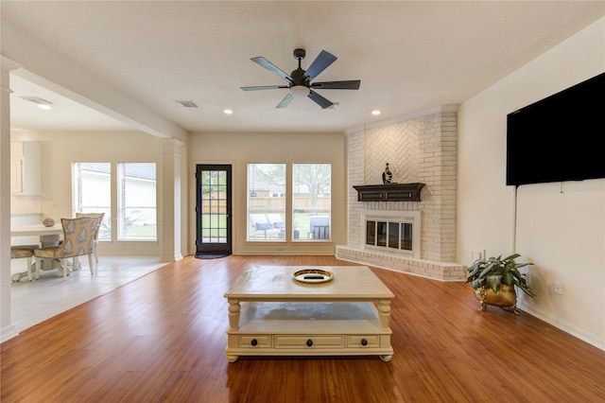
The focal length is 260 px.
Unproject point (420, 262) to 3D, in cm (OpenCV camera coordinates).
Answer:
(200, 103, 439)

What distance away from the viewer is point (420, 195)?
4.55 metres

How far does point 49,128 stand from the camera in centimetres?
564

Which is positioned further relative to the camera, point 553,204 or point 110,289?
point 110,289

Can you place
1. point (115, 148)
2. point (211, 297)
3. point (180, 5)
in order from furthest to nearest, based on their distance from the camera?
point (115, 148) → point (211, 297) → point (180, 5)

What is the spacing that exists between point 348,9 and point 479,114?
2796 millimetres

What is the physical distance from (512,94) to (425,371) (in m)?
3.31

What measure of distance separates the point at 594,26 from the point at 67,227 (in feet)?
21.8

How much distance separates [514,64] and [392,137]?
2.13 meters

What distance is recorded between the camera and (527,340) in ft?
7.73

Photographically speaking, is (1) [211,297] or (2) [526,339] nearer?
(2) [526,339]

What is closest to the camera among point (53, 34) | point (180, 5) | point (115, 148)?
point (180, 5)

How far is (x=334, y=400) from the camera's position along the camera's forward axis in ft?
5.38

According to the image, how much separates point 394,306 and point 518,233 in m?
1.75

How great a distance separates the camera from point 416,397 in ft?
5.46

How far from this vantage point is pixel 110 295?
3406mm

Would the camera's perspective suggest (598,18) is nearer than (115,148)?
Yes

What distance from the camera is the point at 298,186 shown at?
600cm

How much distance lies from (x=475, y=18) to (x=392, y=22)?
2.24ft

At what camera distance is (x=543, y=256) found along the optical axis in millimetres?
2791

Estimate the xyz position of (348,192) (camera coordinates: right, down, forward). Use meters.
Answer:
(1.02, -0.20, 5.75)

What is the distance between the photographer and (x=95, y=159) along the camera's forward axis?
595cm

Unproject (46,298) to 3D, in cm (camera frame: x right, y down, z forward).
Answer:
(-321, 122, 325)
